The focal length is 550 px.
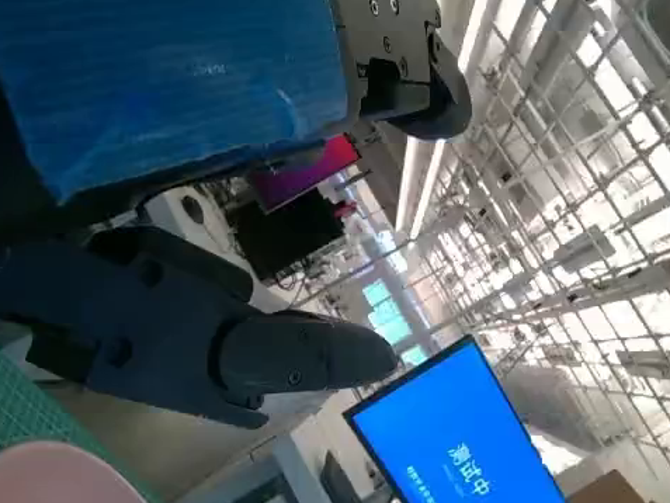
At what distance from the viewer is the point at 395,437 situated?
117.6 centimetres

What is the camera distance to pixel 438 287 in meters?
5.745

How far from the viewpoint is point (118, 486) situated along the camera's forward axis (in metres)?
0.333

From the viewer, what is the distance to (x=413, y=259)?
18.953 feet

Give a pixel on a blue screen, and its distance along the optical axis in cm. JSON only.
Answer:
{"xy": [460, 460], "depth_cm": 117.7}

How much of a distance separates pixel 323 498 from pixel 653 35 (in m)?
2.798

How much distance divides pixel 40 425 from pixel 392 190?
513.2cm

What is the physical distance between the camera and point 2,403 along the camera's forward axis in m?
0.428

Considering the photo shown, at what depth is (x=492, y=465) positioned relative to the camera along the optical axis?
3.863ft

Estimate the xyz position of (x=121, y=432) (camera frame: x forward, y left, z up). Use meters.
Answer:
(1.695, 0.658, -0.558)

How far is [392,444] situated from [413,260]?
4665 mm

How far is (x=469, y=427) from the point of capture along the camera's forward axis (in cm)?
117.8

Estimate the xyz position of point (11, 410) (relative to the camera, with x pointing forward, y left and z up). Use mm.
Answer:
(433, 253, -125)

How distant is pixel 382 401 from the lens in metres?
1.177
